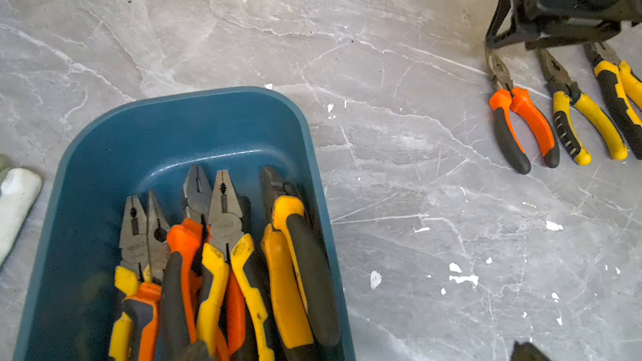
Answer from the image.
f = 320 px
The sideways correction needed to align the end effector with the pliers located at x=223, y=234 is 9 cm to the left.
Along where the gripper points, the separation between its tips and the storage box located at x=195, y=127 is 19 cm.
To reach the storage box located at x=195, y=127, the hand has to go left.
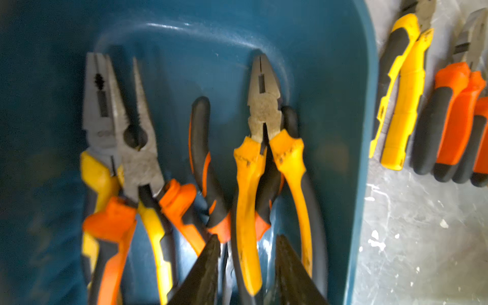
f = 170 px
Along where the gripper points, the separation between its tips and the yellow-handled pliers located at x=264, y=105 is 5 cm.
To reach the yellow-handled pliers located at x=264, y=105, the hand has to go right.
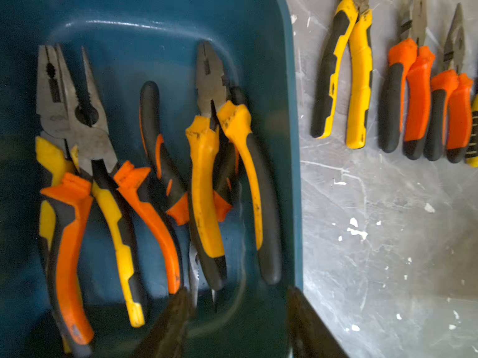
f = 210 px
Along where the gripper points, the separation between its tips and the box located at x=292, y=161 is 5 cm.
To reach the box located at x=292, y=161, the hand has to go right.
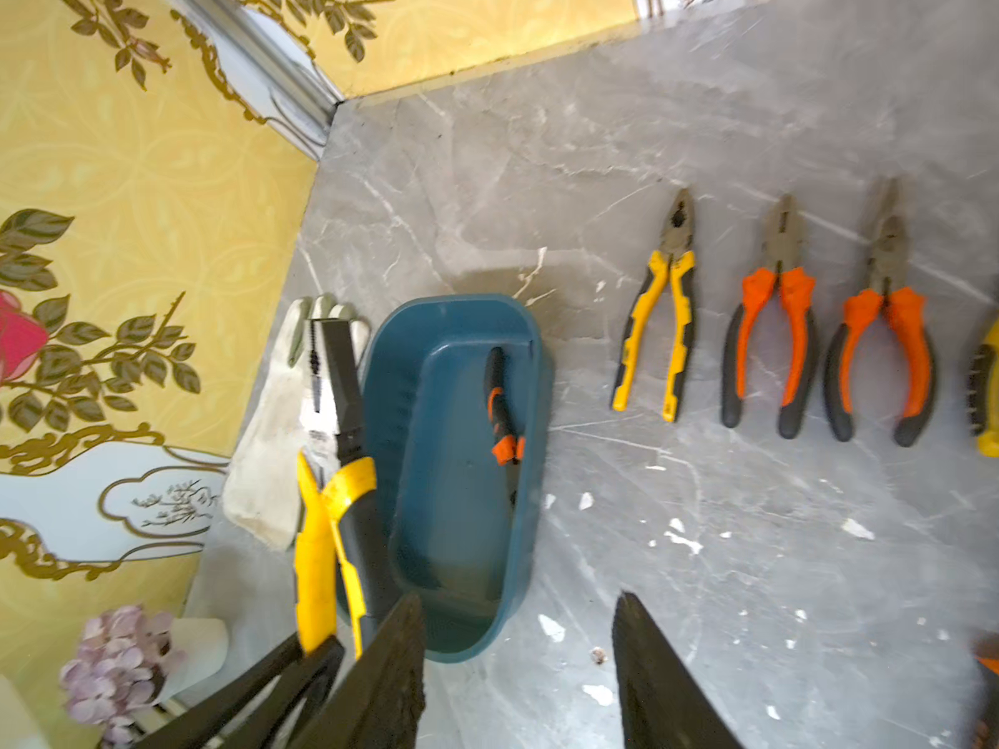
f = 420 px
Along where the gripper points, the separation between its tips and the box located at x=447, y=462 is 24 cm.
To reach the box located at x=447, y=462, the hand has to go left.
